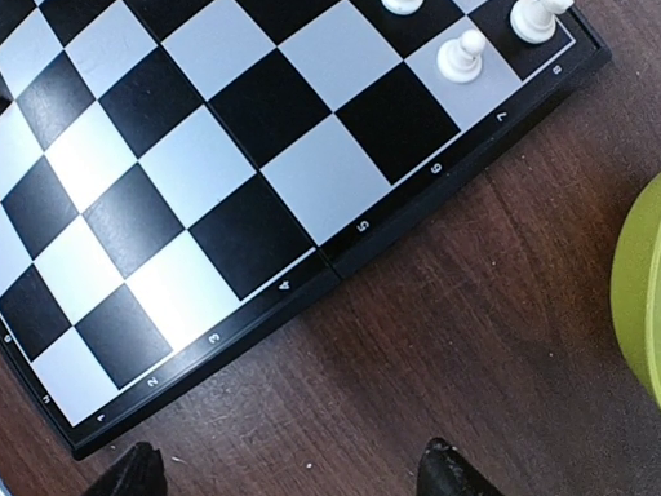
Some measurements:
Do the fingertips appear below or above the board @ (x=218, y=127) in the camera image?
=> Below.
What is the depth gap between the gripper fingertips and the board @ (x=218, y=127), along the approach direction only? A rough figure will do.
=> Approximately 88 millimetres.
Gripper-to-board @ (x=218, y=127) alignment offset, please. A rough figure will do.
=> Left by 24 millimetres and up by 60 millimetres.
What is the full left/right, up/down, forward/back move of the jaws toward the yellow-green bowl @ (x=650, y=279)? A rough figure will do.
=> Right by 107 millimetres, up by 35 millimetres and forward by 21 millimetres.
